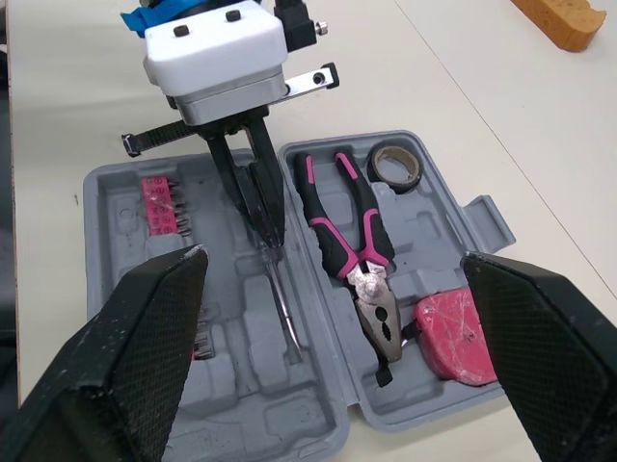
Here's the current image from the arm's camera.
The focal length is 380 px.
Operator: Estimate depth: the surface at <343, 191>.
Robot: About 10.8in
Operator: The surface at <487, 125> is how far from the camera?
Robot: About 14.0in
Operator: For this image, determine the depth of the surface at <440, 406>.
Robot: About 8.2in
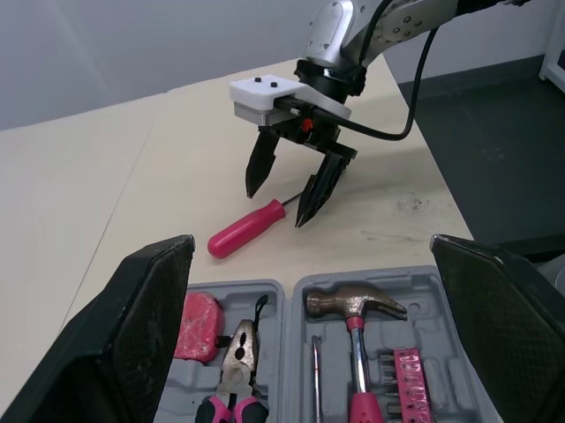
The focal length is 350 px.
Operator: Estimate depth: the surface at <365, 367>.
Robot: About 9.0in
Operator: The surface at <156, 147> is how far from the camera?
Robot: About 20.3in
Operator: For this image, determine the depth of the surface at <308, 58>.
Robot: About 11.4in
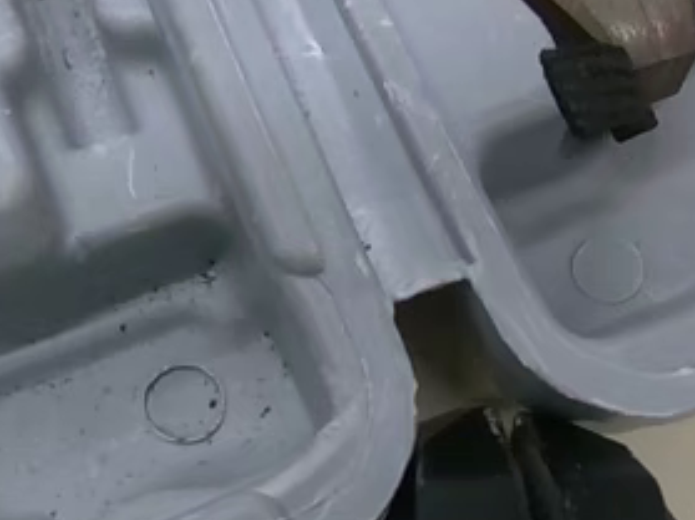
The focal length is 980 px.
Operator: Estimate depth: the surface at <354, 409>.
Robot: About 3.1in
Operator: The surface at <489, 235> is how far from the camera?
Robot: About 3.5in
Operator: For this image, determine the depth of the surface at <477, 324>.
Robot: About 3.5in
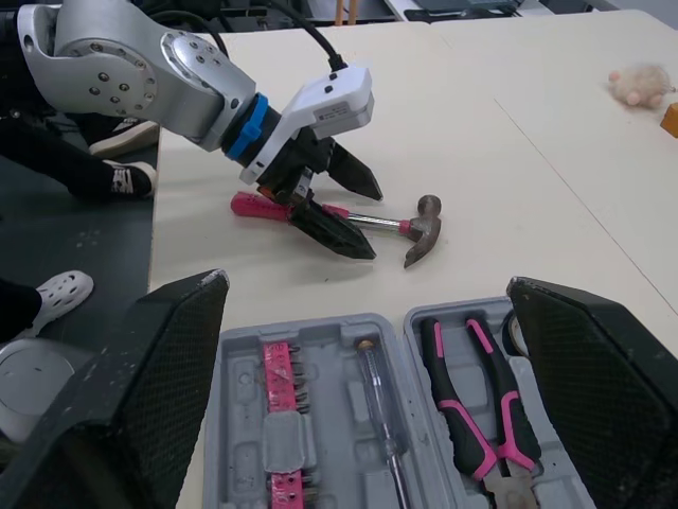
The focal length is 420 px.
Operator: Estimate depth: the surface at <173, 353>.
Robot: About 2.7in
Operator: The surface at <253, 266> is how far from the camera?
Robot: About 12.8in
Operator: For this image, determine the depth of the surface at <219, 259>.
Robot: About 13.0in
